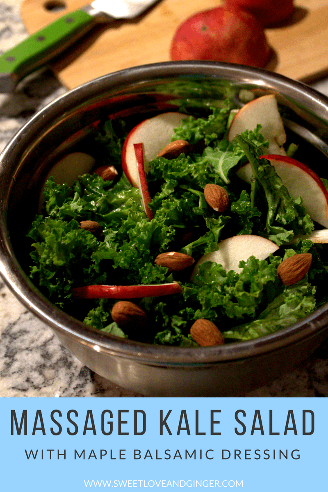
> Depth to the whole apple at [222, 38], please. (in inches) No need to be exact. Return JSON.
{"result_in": 21}
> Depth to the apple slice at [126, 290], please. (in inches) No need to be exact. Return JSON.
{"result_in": 14}
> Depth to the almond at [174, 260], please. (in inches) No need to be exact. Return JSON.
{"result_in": 14}
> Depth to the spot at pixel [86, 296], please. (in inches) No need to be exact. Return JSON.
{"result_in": 14}
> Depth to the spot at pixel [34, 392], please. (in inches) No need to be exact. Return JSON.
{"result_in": 15}
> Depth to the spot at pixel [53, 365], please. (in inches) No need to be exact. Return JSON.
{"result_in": 16}
